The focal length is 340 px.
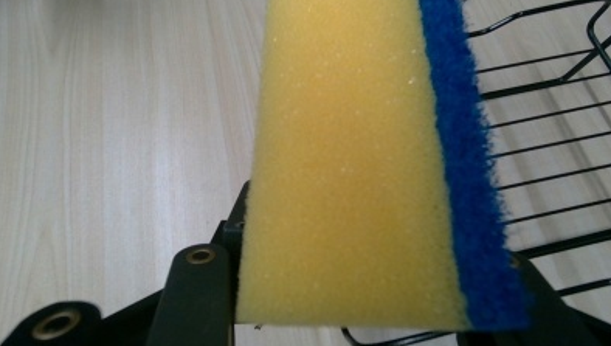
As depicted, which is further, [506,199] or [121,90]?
[121,90]

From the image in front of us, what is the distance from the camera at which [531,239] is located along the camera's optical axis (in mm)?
200

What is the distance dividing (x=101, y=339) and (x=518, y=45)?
0.971 feet

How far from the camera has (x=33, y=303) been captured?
0.189 m

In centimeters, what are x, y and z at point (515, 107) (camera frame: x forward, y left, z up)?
(23.1, -14.2, 4.4)

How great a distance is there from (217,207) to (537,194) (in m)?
0.198

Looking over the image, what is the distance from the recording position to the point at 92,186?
215 millimetres

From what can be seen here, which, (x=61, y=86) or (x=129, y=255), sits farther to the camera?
(x=61, y=86)

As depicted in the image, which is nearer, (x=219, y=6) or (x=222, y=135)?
(x=222, y=135)

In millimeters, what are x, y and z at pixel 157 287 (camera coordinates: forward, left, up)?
(193, 86, -67)

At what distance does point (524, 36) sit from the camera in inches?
9.89

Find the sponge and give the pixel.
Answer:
(357, 159)

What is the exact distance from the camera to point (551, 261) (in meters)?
0.197

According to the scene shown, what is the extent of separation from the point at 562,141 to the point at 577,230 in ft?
0.187

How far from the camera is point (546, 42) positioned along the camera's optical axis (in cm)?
24.9

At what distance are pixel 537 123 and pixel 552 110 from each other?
16 mm

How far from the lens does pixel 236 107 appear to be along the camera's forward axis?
234 millimetres

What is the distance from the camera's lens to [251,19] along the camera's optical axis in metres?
0.262
